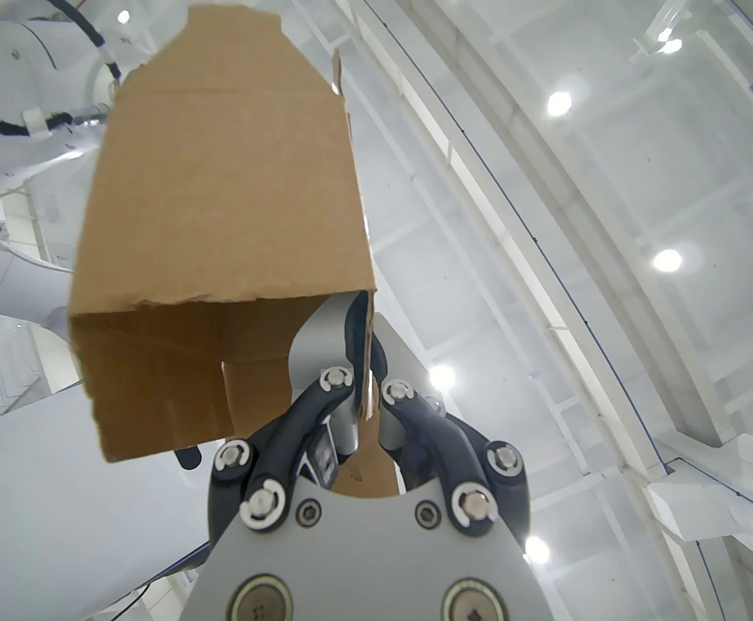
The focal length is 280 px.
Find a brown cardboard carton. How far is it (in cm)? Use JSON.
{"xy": [223, 223], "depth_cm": 10.9}
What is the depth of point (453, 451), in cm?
7.5
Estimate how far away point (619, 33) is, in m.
2.561
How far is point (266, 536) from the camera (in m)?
0.060
